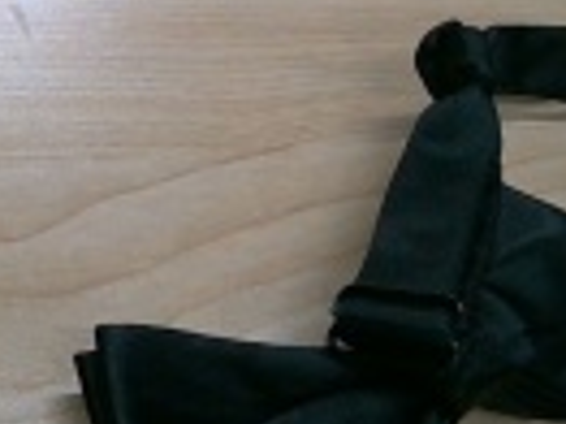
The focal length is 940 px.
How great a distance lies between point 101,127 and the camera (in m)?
0.160

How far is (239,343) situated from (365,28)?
0.101 metres

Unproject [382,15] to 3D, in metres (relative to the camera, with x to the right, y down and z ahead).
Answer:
(0.021, -0.044, 0.214)

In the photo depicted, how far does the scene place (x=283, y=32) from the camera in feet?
0.647

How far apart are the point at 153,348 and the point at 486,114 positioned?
80 millimetres

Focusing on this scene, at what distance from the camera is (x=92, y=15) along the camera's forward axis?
0.178 m

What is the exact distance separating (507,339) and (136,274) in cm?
5.5

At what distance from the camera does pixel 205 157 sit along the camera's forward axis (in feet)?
0.542

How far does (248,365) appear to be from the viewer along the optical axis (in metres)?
0.128

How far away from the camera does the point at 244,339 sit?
5.66 inches

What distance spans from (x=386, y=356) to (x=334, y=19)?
0.098 meters

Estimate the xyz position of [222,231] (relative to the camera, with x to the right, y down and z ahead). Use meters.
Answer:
(-0.011, 0.003, 0.156)

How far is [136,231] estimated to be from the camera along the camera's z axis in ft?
0.489

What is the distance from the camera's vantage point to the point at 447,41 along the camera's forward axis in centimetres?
17.9

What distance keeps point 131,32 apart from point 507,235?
3.05 inches

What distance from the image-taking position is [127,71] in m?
0.172

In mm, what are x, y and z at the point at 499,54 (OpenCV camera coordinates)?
(41, -31, 196)
